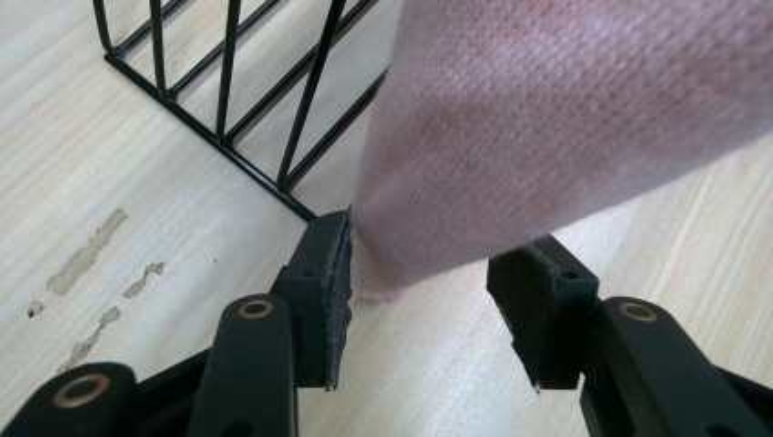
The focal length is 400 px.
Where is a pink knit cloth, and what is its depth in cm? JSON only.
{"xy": [547, 128], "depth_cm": 5.3}
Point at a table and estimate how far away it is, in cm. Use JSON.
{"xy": [110, 182], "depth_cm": 16.3}
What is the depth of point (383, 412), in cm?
15.8
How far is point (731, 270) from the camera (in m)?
0.19
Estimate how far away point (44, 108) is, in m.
0.17
